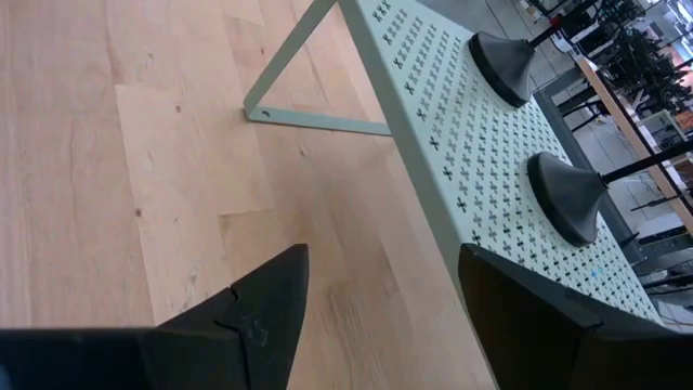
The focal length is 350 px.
**Tell me which of the spot at pixel (643, 54) and the spot at pixel (8, 119) sits nearer to the lens.
A. the spot at pixel (643, 54)
B. the spot at pixel (8, 119)**
B

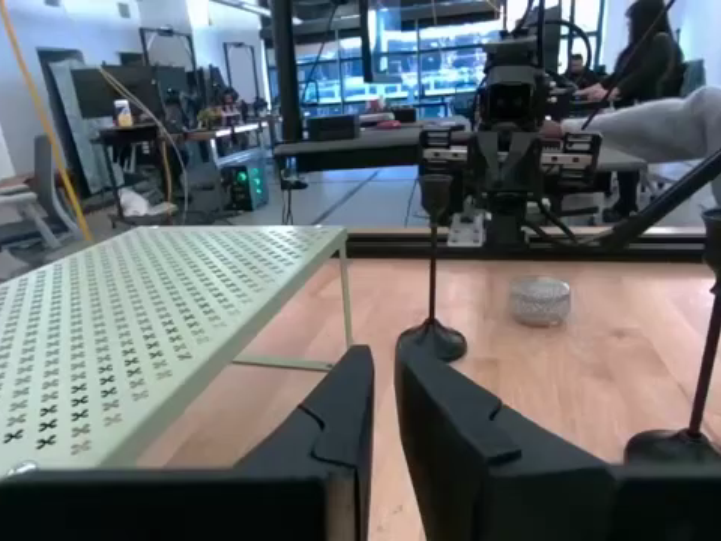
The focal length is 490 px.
**Tell me which of the spot at pixel (0, 45) and the spot at pixel (17, 263) sits nearer to the lens.
A. the spot at pixel (0, 45)
B. the spot at pixel (17, 263)**
B

